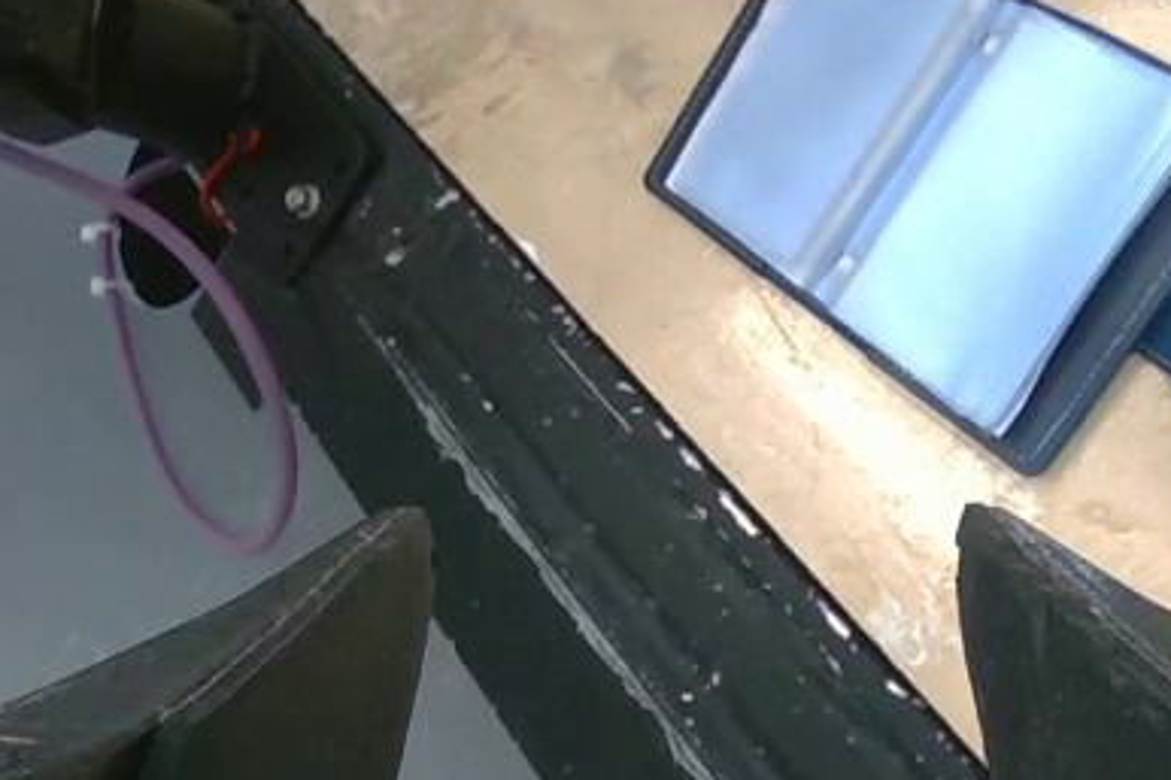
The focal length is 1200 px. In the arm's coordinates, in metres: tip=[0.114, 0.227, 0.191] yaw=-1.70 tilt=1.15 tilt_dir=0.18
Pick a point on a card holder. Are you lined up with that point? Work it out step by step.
Card holder: pixel (1008, 250)
Spot straight below the gripper: (1096, 570)
Gap right in the image ≈ -0.013 m
Gap up in the image ≈ 0.080 m
Image right, in the arm's axes = (cos(yaw), sin(yaw)) = (cos(-1.70), sin(-1.70)) = (-0.129, -0.992)
Image up, in the arm's axes = (-sin(yaw), cos(yaw)) = (0.992, -0.129)
Move = gap right × image right + gap up × image up = -0.013 × (-0.129, -0.992) + 0.080 × (0.992, -0.129) = (0.081, 0.003) m
New position = tip + move = (0.114, 0.227) + (0.081, 0.003) = (0.195, 0.230) m
Length of the move = √(0.081² + 0.003²) = 0.081 m
Lined up (within 0.02 m)? 0.081 ≥ 0.02, so no
